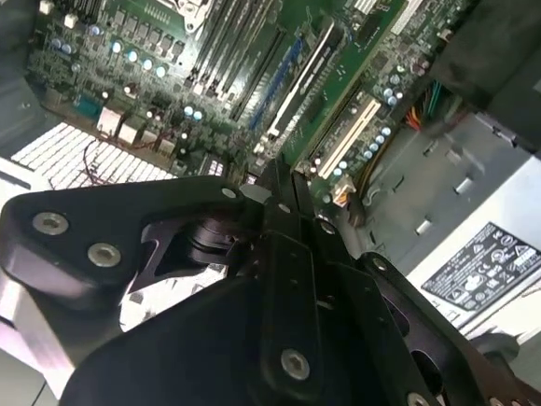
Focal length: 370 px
Give the 3D distance separating the spot at pixel (387, 237) and the spot at pixel (537, 287).

32.2 cm

Estimate the depth separation of the spot at pixel (537, 287) relative to the spot at pixel (408, 314).

37.1 cm

Camera-wise, the spot at pixel (387, 237) or the spot at pixel (182, 329), which is closer?

the spot at pixel (182, 329)

Now determine: the spot at pixel (13, 280) or the spot at pixel (170, 118), which is farther from the camera?

the spot at pixel (170, 118)

Distance from camera to the spot at pixel (12, 55): does it exceed 20 cm?

yes

Let me check the distance from the spot at pixel (13, 280) to the spot at pixel (170, 118).

29.8 cm

